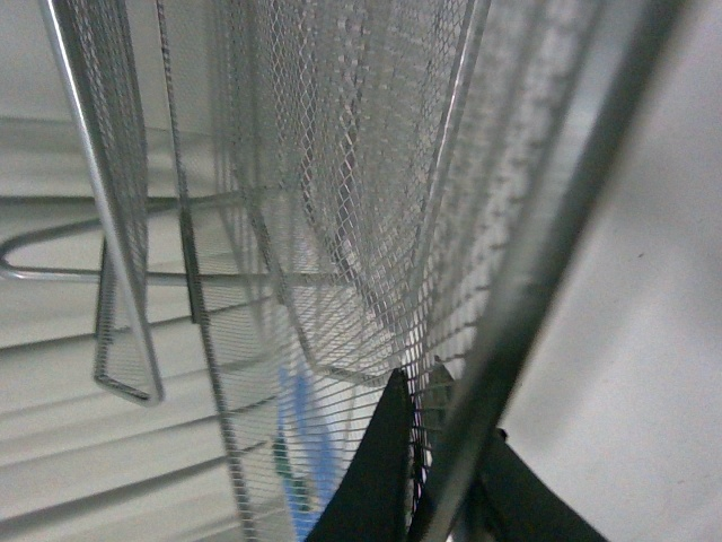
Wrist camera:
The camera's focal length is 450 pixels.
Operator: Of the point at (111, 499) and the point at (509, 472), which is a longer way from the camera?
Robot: The point at (111, 499)
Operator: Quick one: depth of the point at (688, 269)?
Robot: Roughly 133 mm
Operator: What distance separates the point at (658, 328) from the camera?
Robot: Roughly 144 mm
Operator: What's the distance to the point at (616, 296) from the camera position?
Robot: Roughly 156 mm
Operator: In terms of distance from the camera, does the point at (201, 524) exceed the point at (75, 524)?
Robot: Yes
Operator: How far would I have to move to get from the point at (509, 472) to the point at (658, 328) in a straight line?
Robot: Roughly 107 mm
